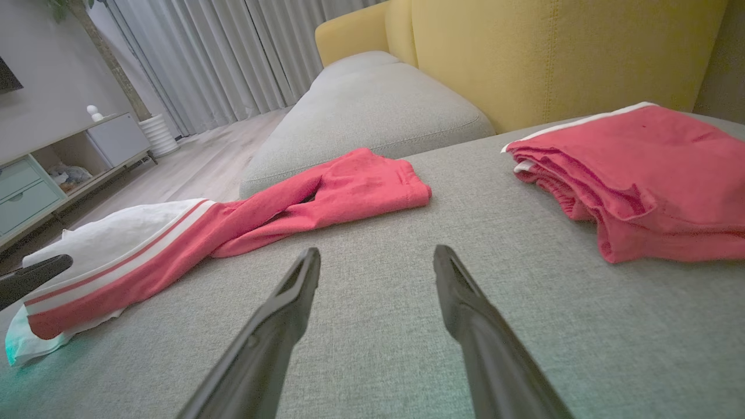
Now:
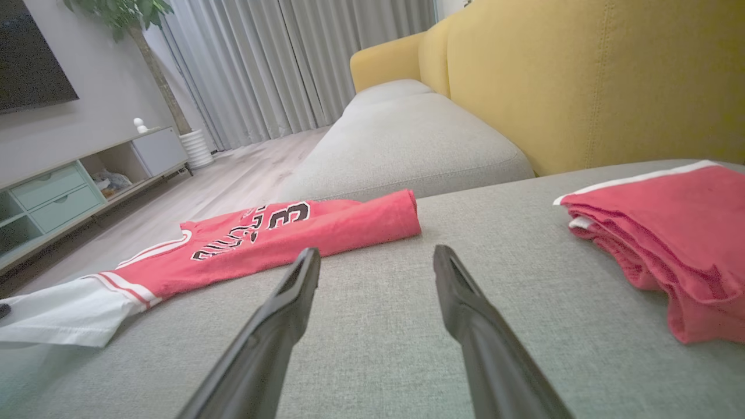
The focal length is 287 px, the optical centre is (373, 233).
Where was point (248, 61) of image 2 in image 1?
[206, 38]
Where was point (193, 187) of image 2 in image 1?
[159, 176]
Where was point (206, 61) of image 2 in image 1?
[160, 40]
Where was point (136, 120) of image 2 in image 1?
[89, 107]
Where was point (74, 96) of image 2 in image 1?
[17, 85]
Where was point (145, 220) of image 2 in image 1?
[109, 213]
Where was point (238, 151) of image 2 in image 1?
[204, 135]
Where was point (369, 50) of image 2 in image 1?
[334, 22]
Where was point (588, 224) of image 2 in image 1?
[530, 166]
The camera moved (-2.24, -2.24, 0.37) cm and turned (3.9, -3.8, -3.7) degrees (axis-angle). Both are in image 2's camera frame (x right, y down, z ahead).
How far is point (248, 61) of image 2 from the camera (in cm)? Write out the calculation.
In image 1: (206, 38)
Lens distortion: small
Without the rotation = (206, 38) rotated by (-3.9, 3.8, 3.7) degrees = (248, 62)
Disparity in y = 62 - 61 = 1 px, too small to triangulate
Estimated depth ≈ 321.2 cm
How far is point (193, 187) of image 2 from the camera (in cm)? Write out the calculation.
In image 1: (159, 176)
Lens distortion: small
Without the rotation = (159, 176) rotated by (-3.9, 3.8, 3.7) degrees = (193, 186)
Disparity in y = 186 - 187 = -1 px, too small to triangulate
Estimated depth ≈ 234.2 cm
